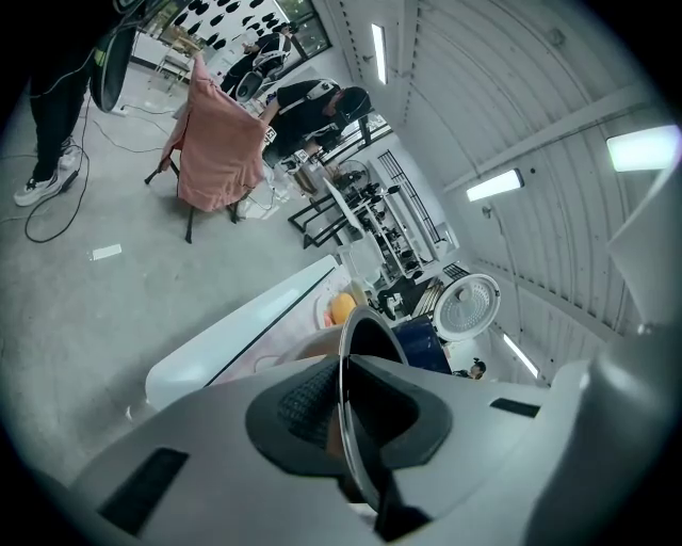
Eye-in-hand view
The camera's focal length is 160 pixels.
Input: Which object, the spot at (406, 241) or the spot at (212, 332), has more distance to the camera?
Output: the spot at (406, 241)
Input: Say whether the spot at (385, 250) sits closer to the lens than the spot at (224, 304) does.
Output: no
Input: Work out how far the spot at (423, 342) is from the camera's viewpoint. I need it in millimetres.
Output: 349mm
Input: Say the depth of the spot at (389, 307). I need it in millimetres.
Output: 3028mm
